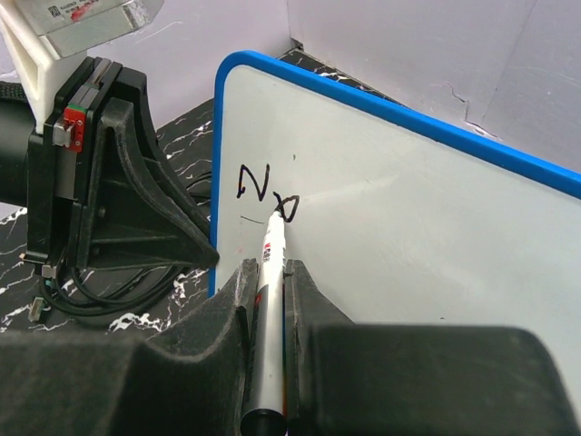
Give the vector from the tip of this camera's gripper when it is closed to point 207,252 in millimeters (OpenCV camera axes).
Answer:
(-45, 2, 97)

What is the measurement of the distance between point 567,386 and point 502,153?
3.63 inches

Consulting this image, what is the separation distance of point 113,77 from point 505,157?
174 millimetres

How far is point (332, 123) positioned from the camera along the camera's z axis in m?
0.16

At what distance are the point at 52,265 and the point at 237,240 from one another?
0.10m

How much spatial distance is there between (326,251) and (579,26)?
419 millimetres

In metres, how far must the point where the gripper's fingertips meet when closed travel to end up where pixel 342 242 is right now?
0.05

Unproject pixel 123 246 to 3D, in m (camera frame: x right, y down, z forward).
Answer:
(-0.096, 0.016, 0.226)

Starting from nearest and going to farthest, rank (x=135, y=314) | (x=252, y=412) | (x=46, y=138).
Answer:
(x=252, y=412) → (x=46, y=138) → (x=135, y=314)

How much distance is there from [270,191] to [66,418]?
0.17 meters

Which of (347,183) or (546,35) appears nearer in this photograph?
(347,183)

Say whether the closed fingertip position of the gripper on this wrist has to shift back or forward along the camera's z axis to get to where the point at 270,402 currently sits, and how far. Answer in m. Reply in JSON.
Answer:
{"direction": "back", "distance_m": 0.072}

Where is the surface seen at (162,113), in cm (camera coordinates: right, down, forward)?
(-20.0, -16.4, 61.9)

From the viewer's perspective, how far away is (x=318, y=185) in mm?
180

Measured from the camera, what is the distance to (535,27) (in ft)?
1.45

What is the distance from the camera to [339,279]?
0.20m

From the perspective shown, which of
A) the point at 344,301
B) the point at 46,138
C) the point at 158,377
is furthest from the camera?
the point at 344,301

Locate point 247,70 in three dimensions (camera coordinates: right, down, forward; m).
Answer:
(-0.019, -0.067, 0.178)

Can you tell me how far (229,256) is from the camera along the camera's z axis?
0.25 meters

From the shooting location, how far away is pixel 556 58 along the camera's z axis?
0.44m

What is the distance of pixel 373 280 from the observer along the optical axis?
0.597 feet

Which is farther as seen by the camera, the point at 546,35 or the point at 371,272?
the point at 546,35

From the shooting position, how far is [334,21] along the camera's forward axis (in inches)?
25.93

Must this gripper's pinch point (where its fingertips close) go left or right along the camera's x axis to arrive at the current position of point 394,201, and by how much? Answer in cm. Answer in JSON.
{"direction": "right", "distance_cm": 4.9}

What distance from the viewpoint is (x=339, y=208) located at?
17.8 centimetres

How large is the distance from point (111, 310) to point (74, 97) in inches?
12.25

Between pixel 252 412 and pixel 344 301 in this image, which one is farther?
pixel 344 301
